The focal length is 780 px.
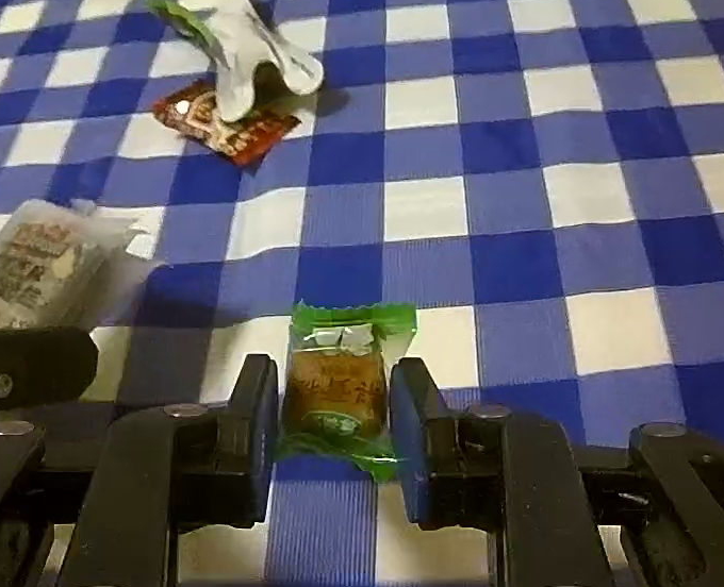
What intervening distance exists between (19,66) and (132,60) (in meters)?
0.07

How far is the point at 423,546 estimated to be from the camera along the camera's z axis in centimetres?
19.2

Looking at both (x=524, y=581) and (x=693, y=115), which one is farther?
(x=693, y=115)

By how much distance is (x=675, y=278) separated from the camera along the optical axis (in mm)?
229

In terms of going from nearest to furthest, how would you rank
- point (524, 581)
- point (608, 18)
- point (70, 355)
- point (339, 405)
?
point (524, 581)
point (339, 405)
point (70, 355)
point (608, 18)

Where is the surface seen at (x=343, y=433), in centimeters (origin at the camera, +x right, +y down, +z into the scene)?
(-0.3, 2.4, 13.8)

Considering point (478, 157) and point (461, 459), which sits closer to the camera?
point (461, 459)

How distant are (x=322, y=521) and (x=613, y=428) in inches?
3.14

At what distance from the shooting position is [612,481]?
3.42 inches

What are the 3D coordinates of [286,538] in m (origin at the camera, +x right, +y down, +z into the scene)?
(-0.019, 0.064, 0.198)

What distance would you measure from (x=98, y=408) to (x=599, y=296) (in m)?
0.15

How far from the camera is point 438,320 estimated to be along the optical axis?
0.770 ft

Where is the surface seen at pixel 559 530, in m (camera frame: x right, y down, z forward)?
(0.019, 0.023, 0.072)

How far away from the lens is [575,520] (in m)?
0.07

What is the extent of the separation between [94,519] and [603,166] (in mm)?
229

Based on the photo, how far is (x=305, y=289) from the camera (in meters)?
0.25

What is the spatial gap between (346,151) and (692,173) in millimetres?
124

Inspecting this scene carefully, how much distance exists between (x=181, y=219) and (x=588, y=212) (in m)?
0.14

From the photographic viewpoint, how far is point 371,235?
0.26m

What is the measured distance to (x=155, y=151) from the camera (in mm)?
303

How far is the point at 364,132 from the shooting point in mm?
292

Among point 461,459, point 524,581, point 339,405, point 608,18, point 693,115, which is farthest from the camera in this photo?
point 608,18

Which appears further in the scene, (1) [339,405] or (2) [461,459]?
(1) [339,405]
